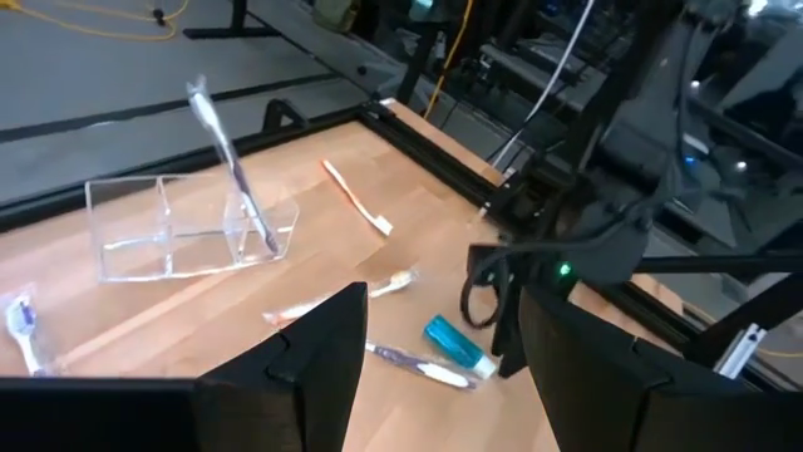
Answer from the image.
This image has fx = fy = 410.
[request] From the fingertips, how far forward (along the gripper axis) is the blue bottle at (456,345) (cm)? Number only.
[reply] 30.4
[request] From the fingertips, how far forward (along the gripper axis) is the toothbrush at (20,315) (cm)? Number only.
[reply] 19.4
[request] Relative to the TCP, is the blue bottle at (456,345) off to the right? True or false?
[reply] True
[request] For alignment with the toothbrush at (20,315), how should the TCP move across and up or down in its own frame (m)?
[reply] left 0.333 and down 0.127
